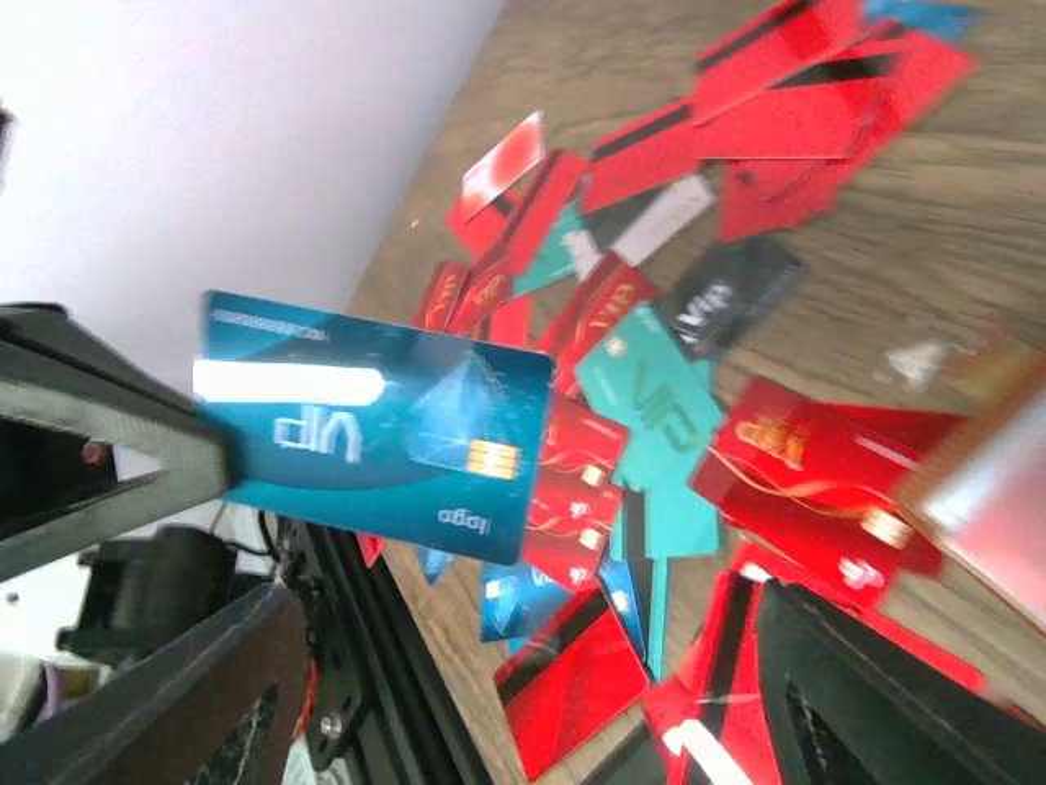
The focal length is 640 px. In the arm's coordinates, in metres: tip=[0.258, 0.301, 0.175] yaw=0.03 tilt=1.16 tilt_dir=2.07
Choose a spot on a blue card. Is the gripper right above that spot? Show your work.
Blue card: pixel (394, 432)
Going straight down, the gripper lands at: (916, 691)
Gap right in the picture ≈ -0.045 m
Gap up in the picture ≈ 0.047 m
Picture right, in the arm's axes = (cos(yaw), sin(yaw)) = (cos(0.03), sin(0.03)) = (1.000, 0.030)
Picture up, in the arm's axes = (-sin(yaw), cos(yaw)) = (-0.030, 1.000)
Move = gap right * picture right + gap up * picture up = -0.045 * (1.000, 0.030) + 0.047 * (-0.030, 1.000) = (-0.046, 0.046) m
Goal = tip + move = (0.258, 0.301) + (-0.046, 0.046) = (0.212, 0.347) m
Length of the move = sqrt((-0.046)^2 + 0.046^2) = 0.065 m
Lined up (within 0.02 m)? 0.065 >= 0.02, so no
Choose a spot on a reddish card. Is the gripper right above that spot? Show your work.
Reddish card: pixel (582, 445)
Going straight down, the gripper lands at: (916, 691)
Gap right in the picture ≈ -0.122 m
Gap up in the picture ≈ 0.120 m
Picture right, in the arm's axes = (cos(yaw), sin(yaw)) = (cos(0.03), sin(0.03)) = (1.000, 0.030)
Picture up, in the arm's axes = (-sin(yaw), cos(yaw)) = (-0.030, 1.000)
Move = gap right * picture right + gap up * picture up = -0.122 * (1.000, 0.030) + 0.120 * (-0.030, 1.000) = (-0.126, 0.116) m
Goal = tip + move = (0.258, 0.301) + (-0.126, 0.116) = (0.132, 0.417) m
Length of the move = sqrt((-0.126)^2 + 0.116^2) = 0.171 m
Lined up (within 0.02 m)? 0.171 >= 0.02, so no
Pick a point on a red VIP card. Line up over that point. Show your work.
Red VIP card: pixel (576, 674)
Going straight down, the gripper lands at: (916, 691)
Gap right in the picture ≈ -0.139 m
Gap up in the picture ≈ 0.014 m
Picture right, in the arm's axes = (cos(yaw), sin(yaw)) = (cos(0.03), sin(0.03)) = (1.000, 0.030)
Picture up, in the arm's axes = (-sin(yaw), cos(yaw)) = (-0.030, 1.000)
Move = gap right * picture right + gap up * picture up = -0.139 * (1.000, 0.030) + 0.014 * (-0.030, 1.000) = (-0.139, 0.010) m
Goal = tip + move = (0.258, 0.301) + (-0.139, 0.010) = (0.119, 0.311) m
Length of the move = sqrt((-0.139)^2 + 0.010^2) = 0.139 m
Lined up before the move (within 0.02 m)? 0.139 >= 0.02, so no
